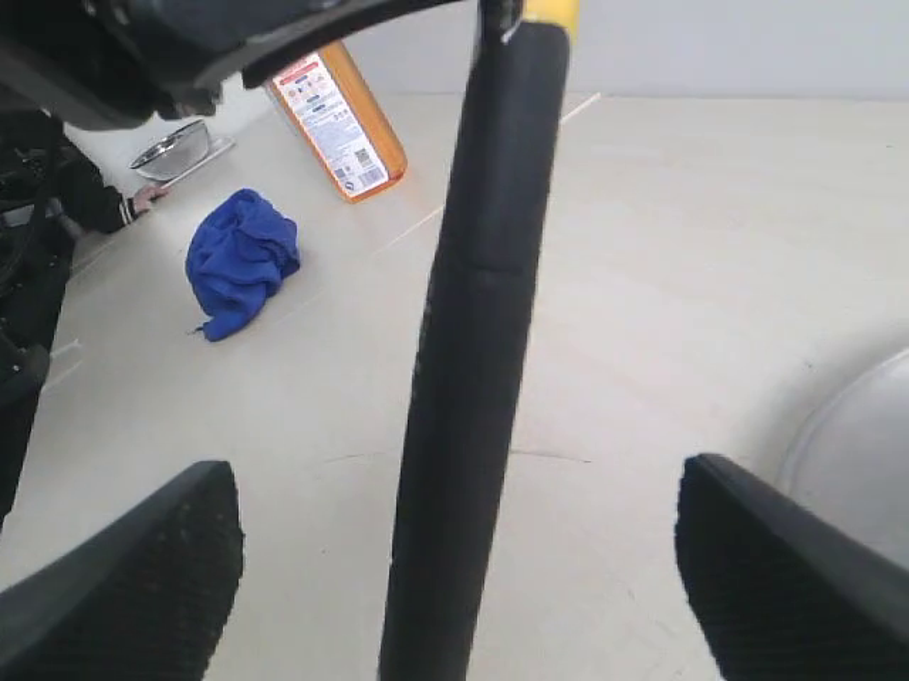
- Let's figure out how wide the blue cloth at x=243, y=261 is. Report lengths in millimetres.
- The physical width of the blue cloth at x=243, y=261 comes out to 141 mm.
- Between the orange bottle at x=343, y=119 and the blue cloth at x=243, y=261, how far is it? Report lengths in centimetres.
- The vector from the blue cloth at x=243, y=261 to the orange bottle at x=343, y=119 has a length of 21.2 cm.
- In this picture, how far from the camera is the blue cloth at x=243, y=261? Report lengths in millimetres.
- From the viewpoint of this photo, the blue cloth at x=243, y=261 is 748 mm away.
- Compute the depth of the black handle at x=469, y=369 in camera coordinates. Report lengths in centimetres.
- The camera sees the black handle at x=469, y=369 at a depth of 11.3 cm.
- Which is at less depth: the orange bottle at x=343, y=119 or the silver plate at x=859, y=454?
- From the camera's viewpoint, the closer of the orange bottle at x=343, y=119 and the silver plate at x=859, y=454 is the silver plate.
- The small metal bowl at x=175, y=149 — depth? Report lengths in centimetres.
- The small metal bowl at x=175, y=149 has a depth from the camera of 179.9 cm.
